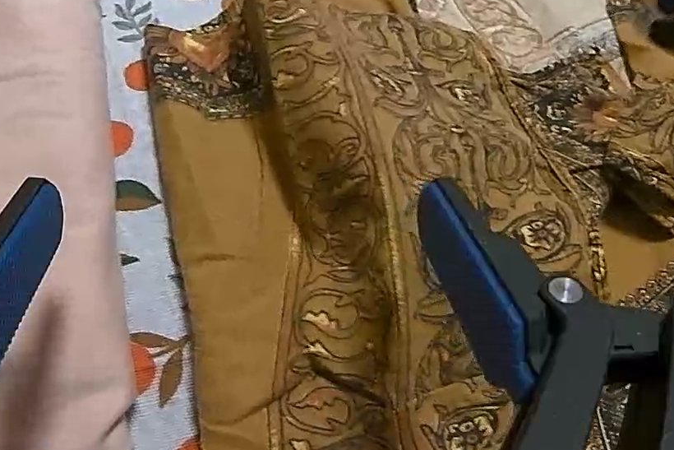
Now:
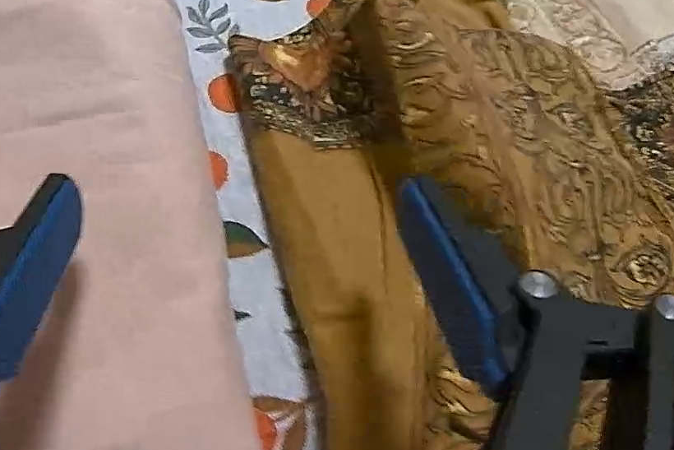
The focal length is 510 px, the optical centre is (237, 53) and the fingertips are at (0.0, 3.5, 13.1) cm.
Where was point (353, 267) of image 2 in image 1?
[230, 219]
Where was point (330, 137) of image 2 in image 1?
[222, 109]
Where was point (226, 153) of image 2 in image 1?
[133, 124]
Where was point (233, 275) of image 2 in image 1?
[125, 225]
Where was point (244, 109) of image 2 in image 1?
[151, 86]
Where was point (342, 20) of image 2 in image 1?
[240, 7]
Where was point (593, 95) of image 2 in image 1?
[492, 73]
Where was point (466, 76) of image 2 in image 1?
[336, 46]
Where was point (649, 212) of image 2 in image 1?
[549, 182]
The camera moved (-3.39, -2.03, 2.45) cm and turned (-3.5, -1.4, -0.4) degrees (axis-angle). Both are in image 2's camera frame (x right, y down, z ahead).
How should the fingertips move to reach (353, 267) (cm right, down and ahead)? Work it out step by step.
In image 1: (230, 219)
Lens distortion: too large to triangulate
Estimated depth ≈ 14.1 cm
Right of the camera ≈ 3.5 cm
Down from the camera ≈ 6.4 cm
Offset = (right, down, depth) − fingertips = (3.5, 6.4, 14.1) − (0.0, 3.5, 13.1) = (3.5, 2.9, 1.0) cm
Is that point where the fingertips would close? no
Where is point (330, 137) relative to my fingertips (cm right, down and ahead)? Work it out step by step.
In image 1: (222, 109)
Lens distortion: small
Corrected for the turn = (222, 109) rotated by (3.5, 1.4, 0.4) degrees = (234, 78)
Shift in x = 234 − 330 = -96 px
Pixels from centre = 234 − 237 = -3 px
Depth = (focal length × move right − pixels from centre × move ahead) / shift = (510 × (-3.39) − (-3) × 2.45) / (-96) = (-1728.9 − (-7.35)) / (-96) = -1721.55 / (-96) = 17.9 cm
Right of the camera = (x − centre x) × depth / focal length = (330 − 237) × 17.9 / 510 = 3.3 cm
Down from the camera = (y − centre y) × depth / focal length = (137 − 53) × 17.9 / 510 = 2.9 cm
Offset = (right, down, depth) − fingertips = (3.3, 2.9, 17.9) − (0.0, 3.5, 13.1) = (3.3, -0.6, 4.8) cm
Is that point where the fingertips would close? no
